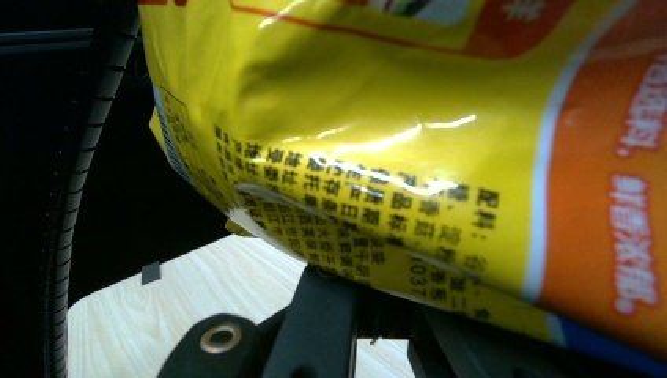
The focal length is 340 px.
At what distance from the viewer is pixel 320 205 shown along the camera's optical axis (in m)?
0.06

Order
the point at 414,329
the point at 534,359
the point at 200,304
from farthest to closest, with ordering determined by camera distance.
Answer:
the point at 200,304 > the point at 414,329 > the point at 534,359

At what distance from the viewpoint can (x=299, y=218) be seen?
2.65 inches

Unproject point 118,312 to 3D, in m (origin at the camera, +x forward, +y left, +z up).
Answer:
(0.355, 0.224, -0.129)

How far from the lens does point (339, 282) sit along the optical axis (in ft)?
0.23

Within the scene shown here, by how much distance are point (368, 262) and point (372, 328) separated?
0.02 m

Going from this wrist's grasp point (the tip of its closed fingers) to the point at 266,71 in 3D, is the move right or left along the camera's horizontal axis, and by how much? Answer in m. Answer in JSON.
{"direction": "left", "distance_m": 0.020}

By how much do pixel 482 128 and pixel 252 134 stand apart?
0.04 meters

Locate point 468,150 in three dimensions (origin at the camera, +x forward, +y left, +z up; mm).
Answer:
(54, -21, 6)

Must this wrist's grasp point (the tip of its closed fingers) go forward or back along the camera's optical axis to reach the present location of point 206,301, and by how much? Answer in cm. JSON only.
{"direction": "forward", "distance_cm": 23.7}

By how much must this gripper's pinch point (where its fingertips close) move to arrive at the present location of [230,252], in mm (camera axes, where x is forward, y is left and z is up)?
(330, 142, -76)

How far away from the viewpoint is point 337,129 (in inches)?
2.20

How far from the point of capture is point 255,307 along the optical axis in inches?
12.88

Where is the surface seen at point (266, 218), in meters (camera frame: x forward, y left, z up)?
(0.071, 0.014, -0.006)

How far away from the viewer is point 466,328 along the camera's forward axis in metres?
0.06

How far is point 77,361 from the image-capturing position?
29.5 centimetres

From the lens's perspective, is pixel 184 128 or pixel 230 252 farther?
pixel 230 252

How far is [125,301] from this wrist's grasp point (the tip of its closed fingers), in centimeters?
37.3

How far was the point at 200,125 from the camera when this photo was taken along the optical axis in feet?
0.23

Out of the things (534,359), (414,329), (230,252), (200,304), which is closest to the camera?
(534,359)

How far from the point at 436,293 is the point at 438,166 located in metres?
0.02

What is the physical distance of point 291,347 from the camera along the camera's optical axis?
0.06m

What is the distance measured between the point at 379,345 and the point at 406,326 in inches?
7.94

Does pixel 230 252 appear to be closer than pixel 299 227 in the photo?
No

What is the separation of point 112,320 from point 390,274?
0.38 metres

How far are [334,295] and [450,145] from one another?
0.117ft

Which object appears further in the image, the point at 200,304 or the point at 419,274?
the point at 200,304
